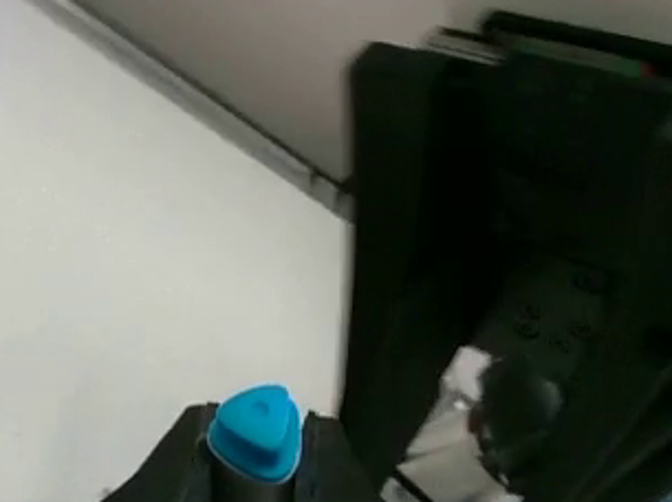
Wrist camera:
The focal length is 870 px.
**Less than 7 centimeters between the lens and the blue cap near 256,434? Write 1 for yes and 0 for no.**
0

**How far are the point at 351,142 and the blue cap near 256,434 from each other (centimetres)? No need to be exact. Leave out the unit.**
9

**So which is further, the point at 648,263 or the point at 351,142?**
point at 351,142

